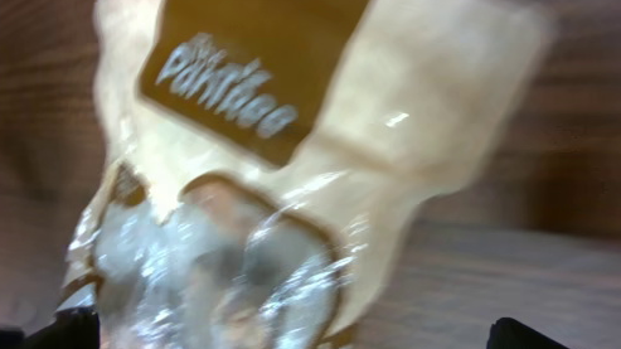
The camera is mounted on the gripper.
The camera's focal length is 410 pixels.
Operator: Out of the spot at pixel (386, 54) and the spot at pixel (252, 287), which one is the farther away?
Robot: spot at pixel (252, 287)
Operator: I'd like the distance from the camera to the spot at pixel (529, 110). Measure in millimetres. Leave out the unit.
Robot: 111
Operator: How far does the spot at pixel (313, 129) lie from the point of view of this shot? Measure in millimetres. Leave out the unit.
Robot: 134
Operator: What is the distance between the camera and the spot at pixel (362, 96)? Measure in millimetres. Leave out the unit.
Robot: 126
Operator: Estimate how far from the lens the spot at pixel (213, 158) is. Measure in millimetres. Leave out the unit.
Robot: 152
Operator: Estimate the distance from the camera to the spot at pixel (205, 314). Measure in millimetres. Leave out the unit.
Robot: 156
Operator: Find the real distance, not the image one, between the spot at pixel (252, 287) and the spot at pixel (529, 110). Measure in millimetres. Leave out the unit.
Robot: 106
